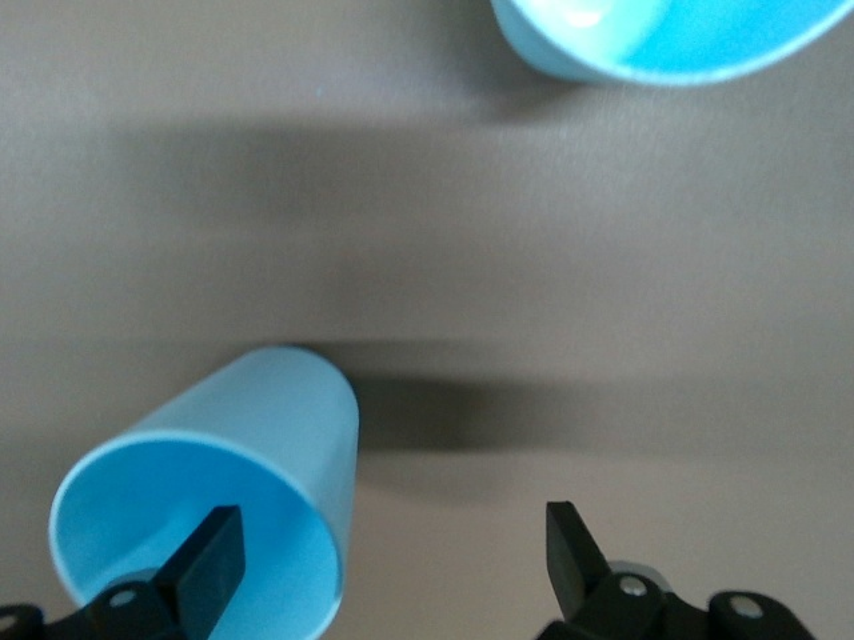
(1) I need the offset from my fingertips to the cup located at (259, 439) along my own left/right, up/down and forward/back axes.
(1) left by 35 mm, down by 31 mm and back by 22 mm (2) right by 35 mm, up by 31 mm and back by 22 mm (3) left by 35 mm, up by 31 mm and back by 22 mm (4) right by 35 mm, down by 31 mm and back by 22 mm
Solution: 3
